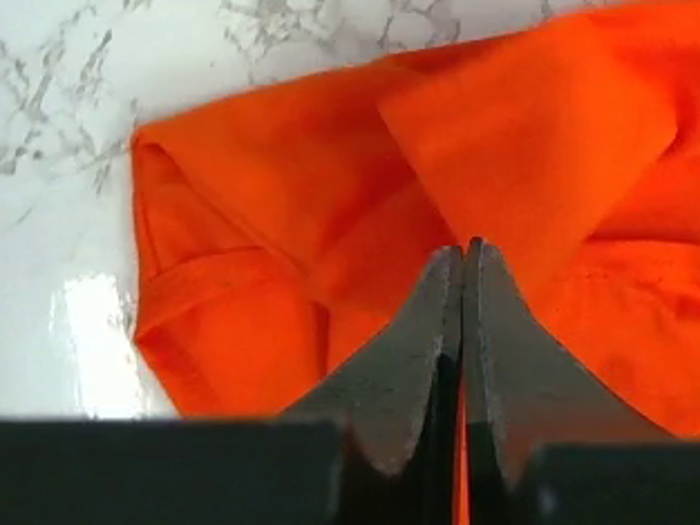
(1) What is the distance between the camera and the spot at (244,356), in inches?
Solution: 11.8 in.
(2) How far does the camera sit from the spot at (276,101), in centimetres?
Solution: 28.8 cm.
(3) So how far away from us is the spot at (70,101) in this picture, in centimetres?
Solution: 29.5 cm.
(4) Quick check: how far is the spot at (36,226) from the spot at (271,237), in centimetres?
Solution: 7.4 cm.
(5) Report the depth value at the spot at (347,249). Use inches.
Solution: 11.5 in.
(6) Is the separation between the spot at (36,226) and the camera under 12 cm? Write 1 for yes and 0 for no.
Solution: 0
